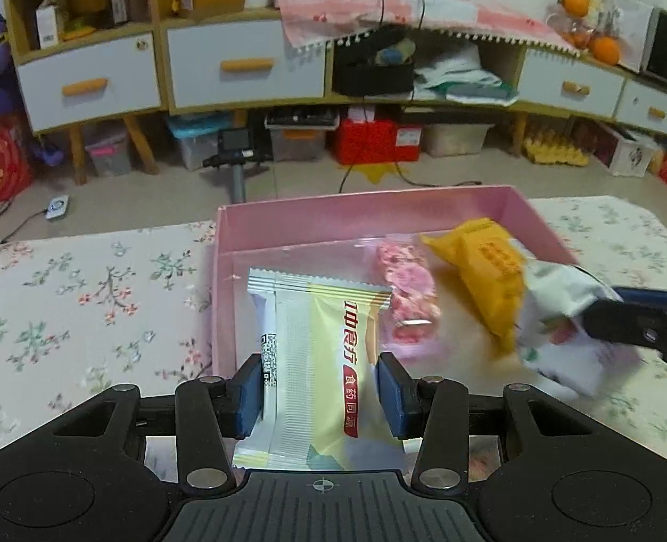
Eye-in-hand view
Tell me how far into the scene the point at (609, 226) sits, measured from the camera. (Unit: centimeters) Depth: 38 centimeters.
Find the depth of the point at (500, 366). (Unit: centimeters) Approximately 25 centimeters.
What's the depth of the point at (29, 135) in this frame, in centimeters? Around 88 centimeters.
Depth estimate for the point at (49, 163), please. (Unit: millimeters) Approximately 843 millimeters.
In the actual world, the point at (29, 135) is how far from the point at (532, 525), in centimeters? Approximately 133 centimeters.
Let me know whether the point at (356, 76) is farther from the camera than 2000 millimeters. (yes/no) No.
